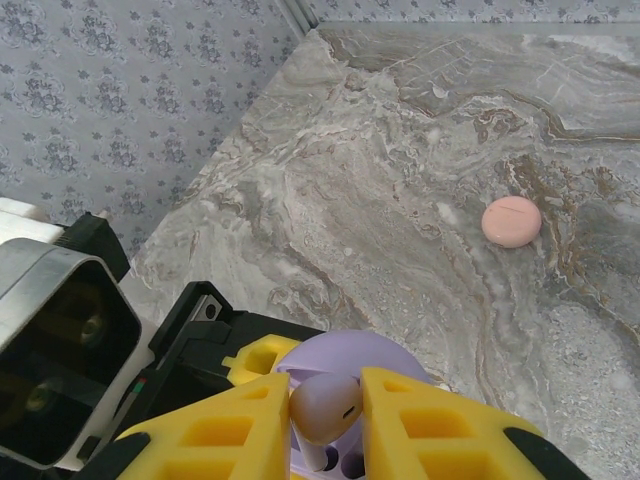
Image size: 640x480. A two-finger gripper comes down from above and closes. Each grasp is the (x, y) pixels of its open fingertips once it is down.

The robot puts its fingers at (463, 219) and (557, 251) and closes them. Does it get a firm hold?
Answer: Yes

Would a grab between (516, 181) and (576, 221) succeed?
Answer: No

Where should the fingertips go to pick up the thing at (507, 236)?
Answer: [[472, 233], [553, 218]]

